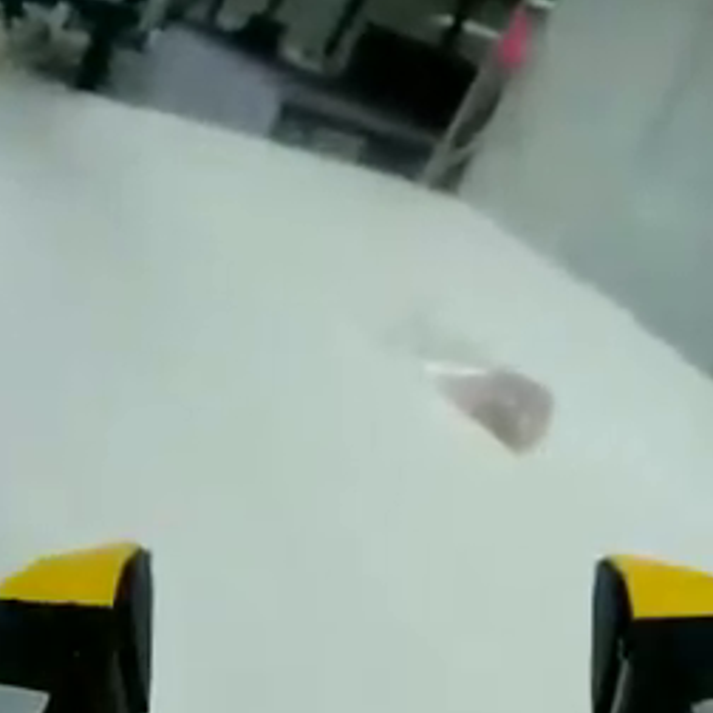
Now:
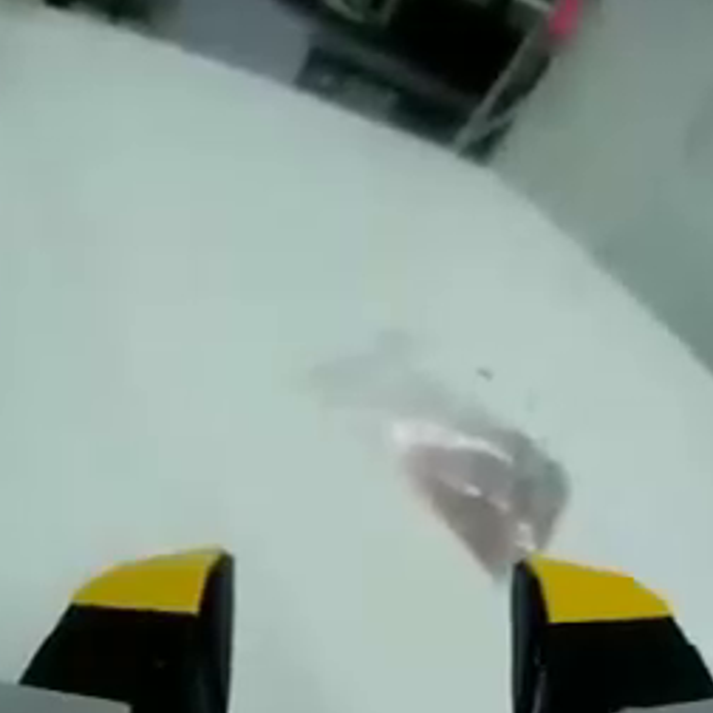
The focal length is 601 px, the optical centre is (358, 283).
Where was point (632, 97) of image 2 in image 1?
[584, 114]
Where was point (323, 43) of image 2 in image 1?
[291, 98]
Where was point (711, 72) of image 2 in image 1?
[656, 80]
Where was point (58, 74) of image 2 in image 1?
[132, 155]
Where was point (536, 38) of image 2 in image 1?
[489, 68]
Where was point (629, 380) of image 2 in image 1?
[598, 351]
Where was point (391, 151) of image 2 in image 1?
[382, 193]
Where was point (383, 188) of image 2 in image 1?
[384, 223]
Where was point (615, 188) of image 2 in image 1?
[578, 201]
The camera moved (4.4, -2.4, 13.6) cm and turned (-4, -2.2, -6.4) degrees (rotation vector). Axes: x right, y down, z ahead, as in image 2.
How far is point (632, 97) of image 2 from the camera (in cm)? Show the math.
Match in image 1: (584, 114)
Lens distortion: too large to triangulate
Depth by eye ≈ 227.5 cm
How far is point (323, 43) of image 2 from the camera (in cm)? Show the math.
Match in image 1: (291, 98)
Lens distortion: too large to triangulate
Depth by eye ≈ 203.1 cm
